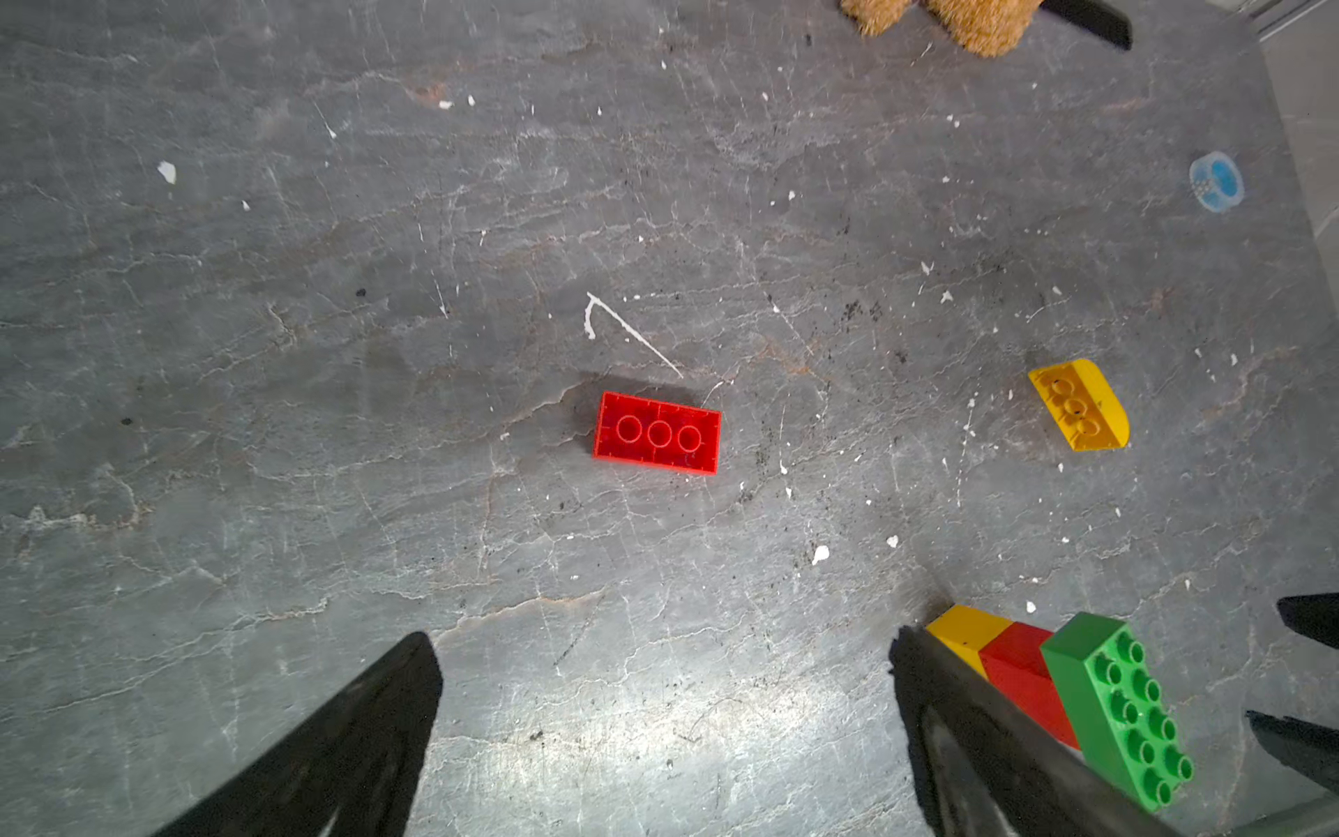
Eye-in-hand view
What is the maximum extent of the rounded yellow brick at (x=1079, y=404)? It comes to about 6.4 centimetres.
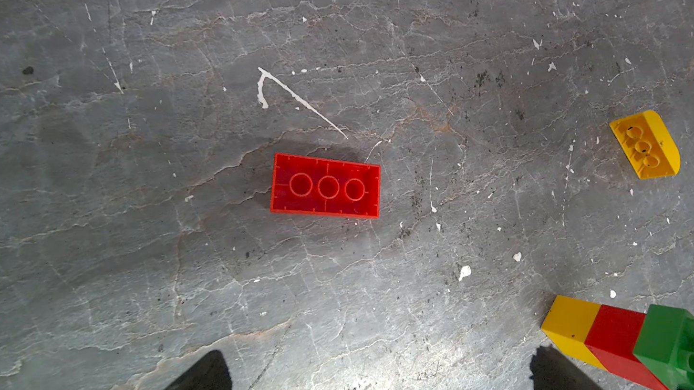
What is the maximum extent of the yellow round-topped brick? It comes to about 6.5 centimetres.
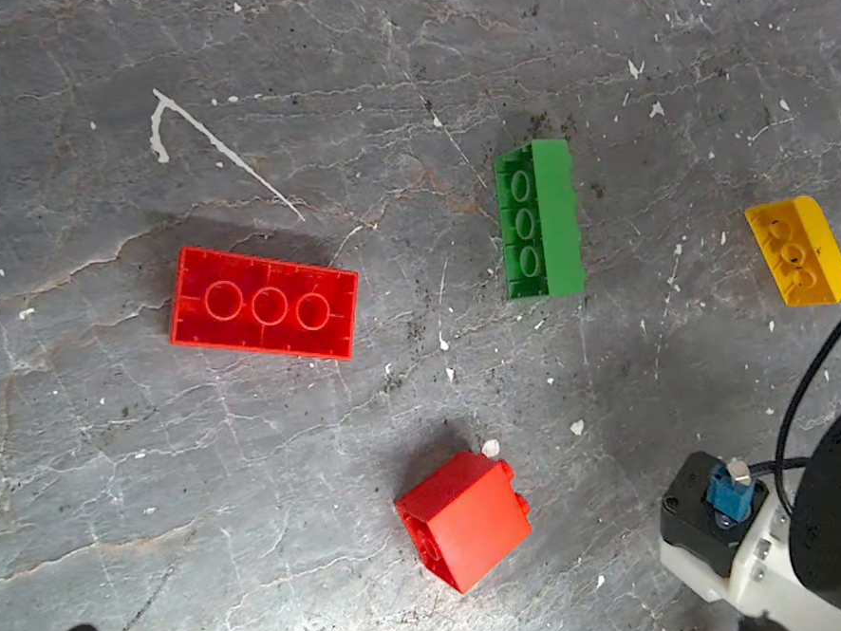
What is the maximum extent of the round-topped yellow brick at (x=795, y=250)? It comes to about 6.4 centimetres.
